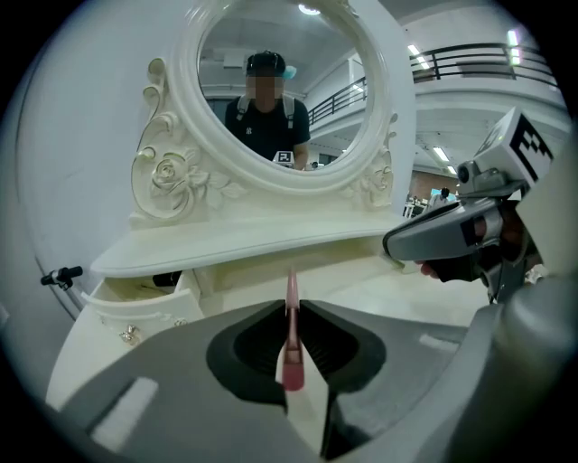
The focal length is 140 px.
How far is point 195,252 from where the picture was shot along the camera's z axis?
0.461ft

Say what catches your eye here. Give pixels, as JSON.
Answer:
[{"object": "stick", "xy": [293, 344]}]

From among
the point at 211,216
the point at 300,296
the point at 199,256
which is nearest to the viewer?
the point at 199,256

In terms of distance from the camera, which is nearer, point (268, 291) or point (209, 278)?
point (209, 278)

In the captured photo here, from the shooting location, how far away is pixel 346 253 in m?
0.331

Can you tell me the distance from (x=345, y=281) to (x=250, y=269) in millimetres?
185

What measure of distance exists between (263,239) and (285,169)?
147 mm

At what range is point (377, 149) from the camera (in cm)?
29.9

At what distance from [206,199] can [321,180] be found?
0.231 metres

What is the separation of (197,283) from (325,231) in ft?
0.699

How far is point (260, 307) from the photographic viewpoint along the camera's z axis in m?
0.090

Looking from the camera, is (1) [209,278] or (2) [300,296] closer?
(1) [209,278]

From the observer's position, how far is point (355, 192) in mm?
344

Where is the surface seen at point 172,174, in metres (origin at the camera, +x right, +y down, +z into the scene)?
(-0.189, -0.095, 0.169)

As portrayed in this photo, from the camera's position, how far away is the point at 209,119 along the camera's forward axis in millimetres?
162

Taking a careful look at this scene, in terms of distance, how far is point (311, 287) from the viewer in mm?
228

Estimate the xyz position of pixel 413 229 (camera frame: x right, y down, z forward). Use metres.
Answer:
(0.107, -0.004, 0.095)

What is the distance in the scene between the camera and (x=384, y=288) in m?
0.225
